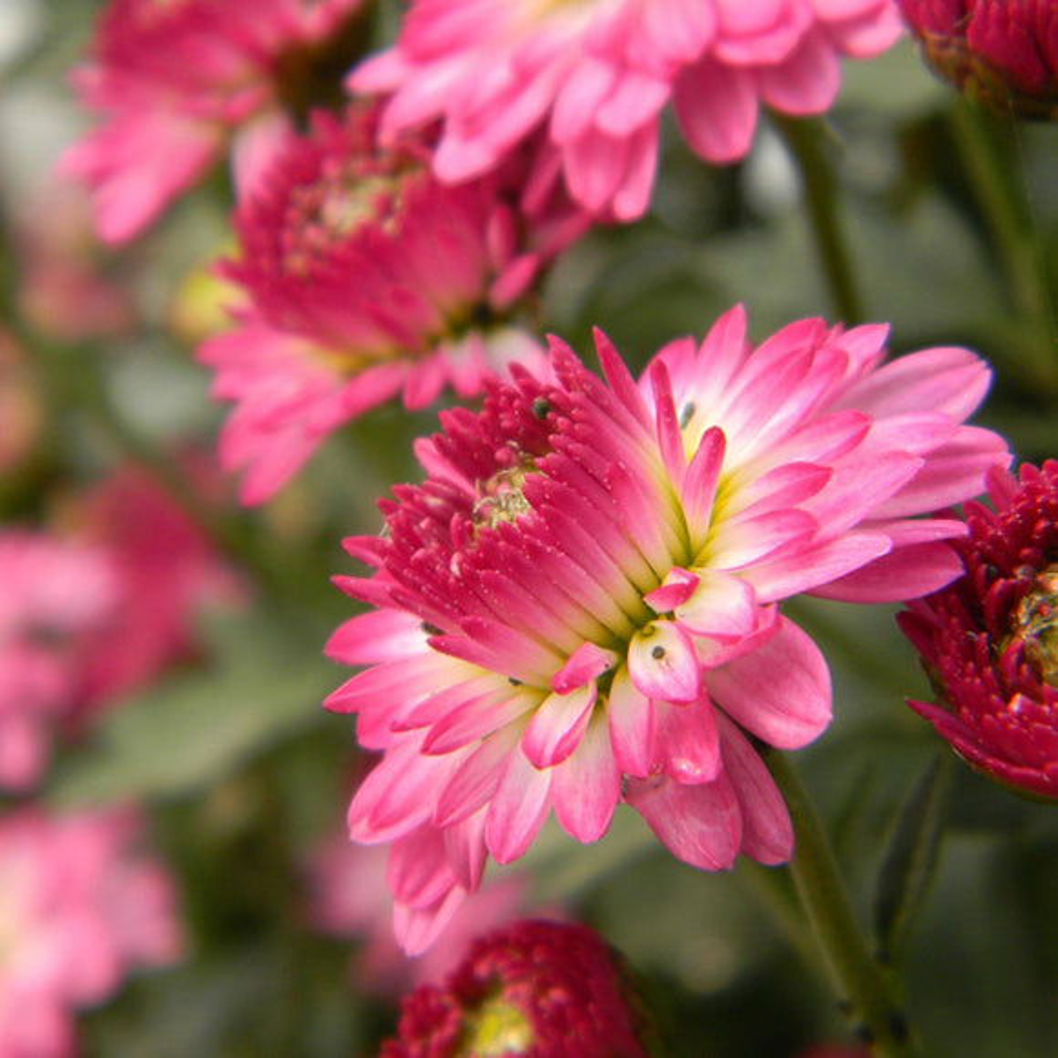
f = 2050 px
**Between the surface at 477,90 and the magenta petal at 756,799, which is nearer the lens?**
magenta petal at 756,799

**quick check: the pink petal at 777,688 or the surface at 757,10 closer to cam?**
pink petal at 777,688

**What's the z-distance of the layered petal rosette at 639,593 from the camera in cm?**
13.5

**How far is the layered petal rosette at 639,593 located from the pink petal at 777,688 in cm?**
1.3

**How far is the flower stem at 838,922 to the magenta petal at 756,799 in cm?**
1.5

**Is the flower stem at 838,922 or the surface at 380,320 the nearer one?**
flower stem at 838,922

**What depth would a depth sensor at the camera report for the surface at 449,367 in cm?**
16.5

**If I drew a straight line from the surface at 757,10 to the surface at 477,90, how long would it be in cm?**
2.4

